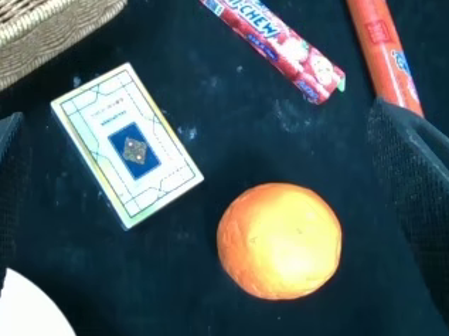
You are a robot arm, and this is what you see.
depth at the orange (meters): 0.25
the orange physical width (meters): 0.07
